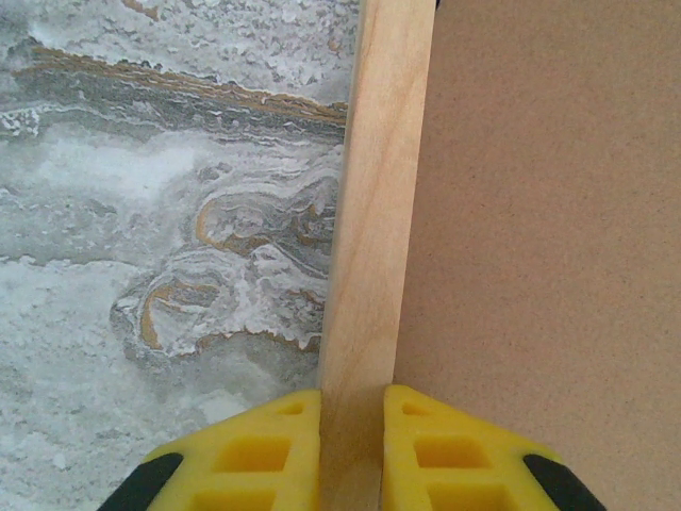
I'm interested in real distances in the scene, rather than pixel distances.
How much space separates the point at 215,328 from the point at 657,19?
0.136 m

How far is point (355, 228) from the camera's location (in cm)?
8.6

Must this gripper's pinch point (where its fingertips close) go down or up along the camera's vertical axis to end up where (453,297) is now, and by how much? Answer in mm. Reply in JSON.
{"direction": "up", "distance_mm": 25}

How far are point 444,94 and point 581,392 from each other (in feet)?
0.275

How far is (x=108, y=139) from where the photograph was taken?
0.312 ft

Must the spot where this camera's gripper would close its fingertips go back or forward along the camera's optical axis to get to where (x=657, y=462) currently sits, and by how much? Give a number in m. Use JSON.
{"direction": "forward", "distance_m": 0.019}

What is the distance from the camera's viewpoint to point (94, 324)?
0.314 feet

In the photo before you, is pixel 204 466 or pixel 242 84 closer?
pixel 204 466

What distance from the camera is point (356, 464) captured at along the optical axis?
0.087 metres

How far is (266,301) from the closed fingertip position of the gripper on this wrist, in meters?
0.032

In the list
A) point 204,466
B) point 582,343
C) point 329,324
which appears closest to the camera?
point 204,466

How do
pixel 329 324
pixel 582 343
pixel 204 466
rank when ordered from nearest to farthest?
1. pixel 204 466
2. pixel 329 324
3. pixel 582 343

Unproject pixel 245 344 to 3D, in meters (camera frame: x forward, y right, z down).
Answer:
(0.100, -0.024, 0.021)

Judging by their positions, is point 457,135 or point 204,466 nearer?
point 204,466

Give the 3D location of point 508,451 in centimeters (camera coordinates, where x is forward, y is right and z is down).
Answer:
(6.3, 2.5, 3.0)

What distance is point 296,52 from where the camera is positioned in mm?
100

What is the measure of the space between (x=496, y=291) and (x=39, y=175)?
111 mm

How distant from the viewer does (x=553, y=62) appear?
10.4cm

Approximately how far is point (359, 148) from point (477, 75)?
0.041 m

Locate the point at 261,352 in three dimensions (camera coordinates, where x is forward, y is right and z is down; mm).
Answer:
(101, -20, 23)

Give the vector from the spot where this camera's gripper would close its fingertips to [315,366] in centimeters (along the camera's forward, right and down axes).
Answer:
(1.0, -0.9, -0.8)

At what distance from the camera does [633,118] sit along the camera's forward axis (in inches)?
4.15

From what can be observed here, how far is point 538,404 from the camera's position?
0.350 feet

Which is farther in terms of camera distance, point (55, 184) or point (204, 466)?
point (55, 184)

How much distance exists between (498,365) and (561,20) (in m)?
0.088

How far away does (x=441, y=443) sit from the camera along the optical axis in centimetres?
7.0

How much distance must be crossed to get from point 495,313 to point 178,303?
0.254 ft
